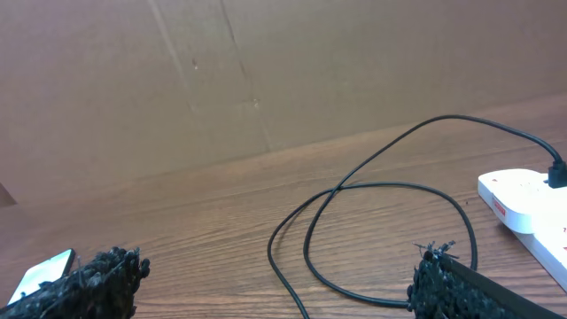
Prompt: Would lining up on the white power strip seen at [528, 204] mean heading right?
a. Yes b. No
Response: a. Yes

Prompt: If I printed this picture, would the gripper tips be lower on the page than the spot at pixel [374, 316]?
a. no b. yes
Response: a. no

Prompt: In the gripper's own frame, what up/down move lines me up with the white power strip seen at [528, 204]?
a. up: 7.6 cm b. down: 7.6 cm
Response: b. down: 7.6 cm

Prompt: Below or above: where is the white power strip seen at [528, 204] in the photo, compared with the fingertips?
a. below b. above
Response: b. above

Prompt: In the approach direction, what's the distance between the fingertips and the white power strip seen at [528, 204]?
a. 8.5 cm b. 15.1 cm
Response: b. 15.1 cm

